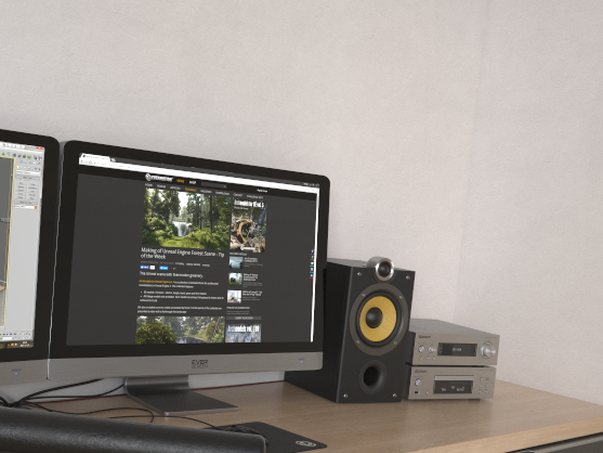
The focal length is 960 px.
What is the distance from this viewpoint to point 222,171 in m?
2.11

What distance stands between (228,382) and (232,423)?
0.38 meters

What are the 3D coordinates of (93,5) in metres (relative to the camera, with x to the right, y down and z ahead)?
(-0.43, -0.46, 1.98)

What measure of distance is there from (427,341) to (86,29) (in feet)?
3.72

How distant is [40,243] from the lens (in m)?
1.81

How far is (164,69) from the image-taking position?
83.7 inches

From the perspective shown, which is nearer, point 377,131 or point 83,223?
point 83,223

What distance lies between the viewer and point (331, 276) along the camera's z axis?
236 cm

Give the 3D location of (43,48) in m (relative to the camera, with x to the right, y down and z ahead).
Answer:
(-0.52, -0.36, 1.90)

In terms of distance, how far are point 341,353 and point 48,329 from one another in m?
0.75

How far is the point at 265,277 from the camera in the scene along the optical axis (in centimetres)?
219

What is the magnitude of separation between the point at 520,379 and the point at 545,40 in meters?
1.02

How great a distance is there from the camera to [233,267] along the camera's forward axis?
83.9 inches

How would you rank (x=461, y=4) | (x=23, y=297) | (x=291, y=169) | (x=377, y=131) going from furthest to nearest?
1. (x=461, y=4)
2. (x=377, y=131)
3. (x=291, y=169)
4. (x=23, y=297)

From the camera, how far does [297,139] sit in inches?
96.8

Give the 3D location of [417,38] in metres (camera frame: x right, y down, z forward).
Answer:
(0.34, -0.55, 2.78)

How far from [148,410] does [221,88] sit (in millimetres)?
755

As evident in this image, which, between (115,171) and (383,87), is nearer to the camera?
(115,171)

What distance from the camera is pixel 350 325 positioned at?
230cm

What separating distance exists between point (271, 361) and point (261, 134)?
0.56 m

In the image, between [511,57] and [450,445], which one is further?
[511,57]

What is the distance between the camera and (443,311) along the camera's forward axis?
3.01m

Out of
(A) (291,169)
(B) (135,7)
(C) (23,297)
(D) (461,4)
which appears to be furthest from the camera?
(D) (461,4)
